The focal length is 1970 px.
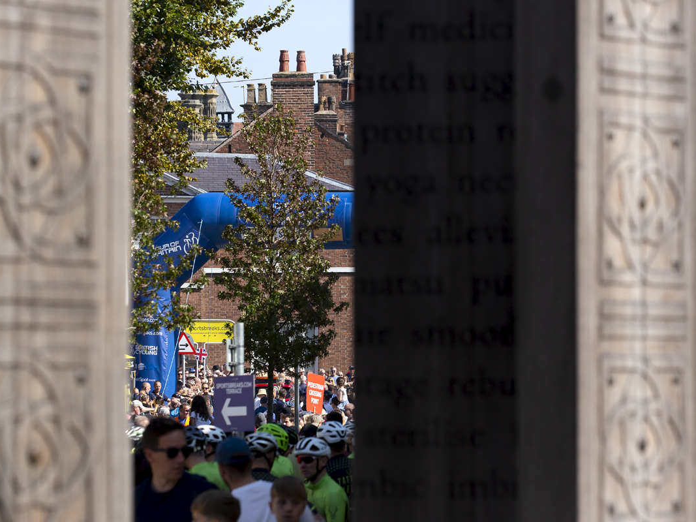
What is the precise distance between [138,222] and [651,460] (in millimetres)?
25880

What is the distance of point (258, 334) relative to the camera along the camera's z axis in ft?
144

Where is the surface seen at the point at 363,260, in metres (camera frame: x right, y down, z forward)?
(0.03, 0.00, 4.12)

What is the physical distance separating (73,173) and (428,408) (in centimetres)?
100

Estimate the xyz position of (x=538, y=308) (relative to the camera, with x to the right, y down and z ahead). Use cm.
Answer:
(37, 9, 384)

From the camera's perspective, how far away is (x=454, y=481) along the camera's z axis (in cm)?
409

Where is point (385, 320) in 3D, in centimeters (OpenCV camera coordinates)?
(8, 12, 411)

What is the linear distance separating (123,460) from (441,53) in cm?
116

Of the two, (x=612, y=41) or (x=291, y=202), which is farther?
(x=291, y=202)

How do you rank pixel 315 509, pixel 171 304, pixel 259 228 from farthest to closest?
1. pixel 259 228
2. pixel 171 304
3. pixel 315 509

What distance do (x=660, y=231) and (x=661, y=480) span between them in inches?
19.4

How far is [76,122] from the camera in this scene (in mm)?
3472

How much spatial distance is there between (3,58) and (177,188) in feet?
92.9

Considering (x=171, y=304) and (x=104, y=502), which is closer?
(x=104, y=502)

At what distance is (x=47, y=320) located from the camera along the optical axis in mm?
3402

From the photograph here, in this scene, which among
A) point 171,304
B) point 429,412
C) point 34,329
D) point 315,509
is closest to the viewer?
point 34,329

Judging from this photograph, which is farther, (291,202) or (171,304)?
(291,202)

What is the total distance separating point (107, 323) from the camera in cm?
348

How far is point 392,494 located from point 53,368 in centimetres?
96

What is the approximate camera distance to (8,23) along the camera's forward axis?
3.38 meters

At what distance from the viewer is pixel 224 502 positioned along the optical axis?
9.58 meters

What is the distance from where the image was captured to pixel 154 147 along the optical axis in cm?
3123

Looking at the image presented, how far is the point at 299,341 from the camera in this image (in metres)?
44.1
